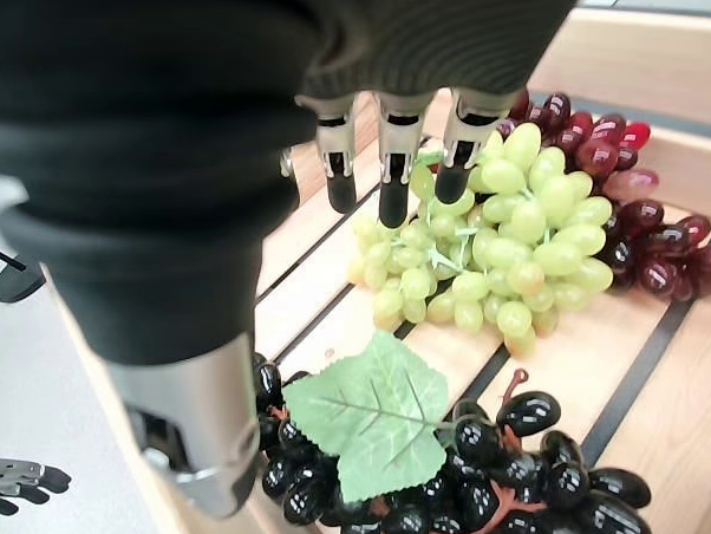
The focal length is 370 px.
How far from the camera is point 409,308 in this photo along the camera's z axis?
0.936 ft

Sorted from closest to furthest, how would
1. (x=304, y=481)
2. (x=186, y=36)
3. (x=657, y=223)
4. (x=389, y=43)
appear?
(x=186, y=36) < (x=389, y=43) < (x=304, y=481) < (x=657, y=223)

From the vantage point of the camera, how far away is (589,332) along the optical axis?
0.837 feet

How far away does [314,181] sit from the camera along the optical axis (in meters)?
0.419

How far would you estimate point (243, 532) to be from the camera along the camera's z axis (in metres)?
0.166

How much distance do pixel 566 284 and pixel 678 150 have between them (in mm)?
121

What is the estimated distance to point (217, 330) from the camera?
62 millimetres

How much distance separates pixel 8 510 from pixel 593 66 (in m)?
0.623

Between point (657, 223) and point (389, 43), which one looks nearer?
point (389, 43)

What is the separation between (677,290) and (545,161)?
0.373 ft

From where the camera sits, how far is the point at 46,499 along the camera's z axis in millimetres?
355

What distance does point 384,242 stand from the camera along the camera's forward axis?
315 mm

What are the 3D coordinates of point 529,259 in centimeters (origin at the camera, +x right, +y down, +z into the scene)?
(10.6, -0.4, 23.1)

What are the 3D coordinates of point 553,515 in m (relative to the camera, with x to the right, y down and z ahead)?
(0.082, 0.103, 0.151)

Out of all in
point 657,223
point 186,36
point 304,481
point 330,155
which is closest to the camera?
point 186,36

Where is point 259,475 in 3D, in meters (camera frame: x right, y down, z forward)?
(-0.058, 0.127, 0.218)

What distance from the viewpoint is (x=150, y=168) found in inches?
1.82

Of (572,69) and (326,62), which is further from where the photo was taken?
(572,69)

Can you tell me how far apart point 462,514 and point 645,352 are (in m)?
0.164

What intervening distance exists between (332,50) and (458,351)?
0.800ft

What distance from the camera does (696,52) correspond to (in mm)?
213

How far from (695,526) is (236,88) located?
0.280 metres

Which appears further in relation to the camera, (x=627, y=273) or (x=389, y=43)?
(x=627, y=273)
